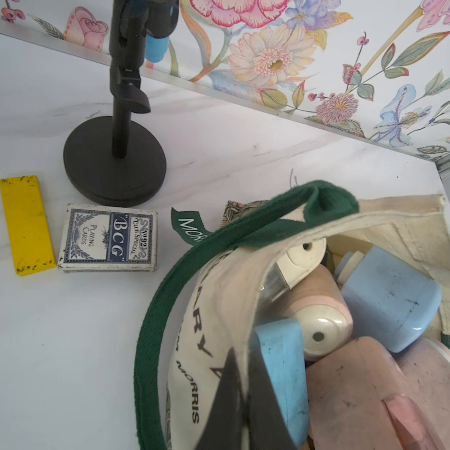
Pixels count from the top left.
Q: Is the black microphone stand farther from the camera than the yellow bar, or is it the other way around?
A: the black microphone stand
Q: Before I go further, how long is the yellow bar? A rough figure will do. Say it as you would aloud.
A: nine centimetres
